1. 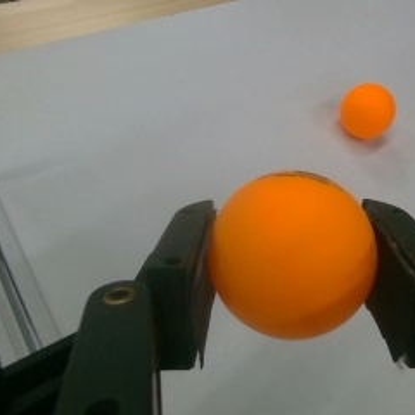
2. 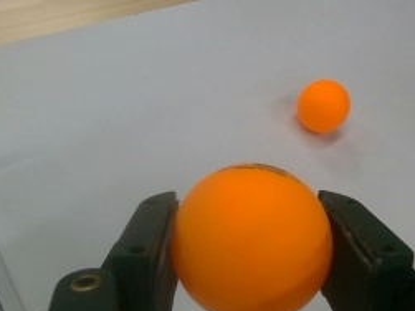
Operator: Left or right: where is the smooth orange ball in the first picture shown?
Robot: Right.
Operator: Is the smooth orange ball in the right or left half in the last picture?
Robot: Right.
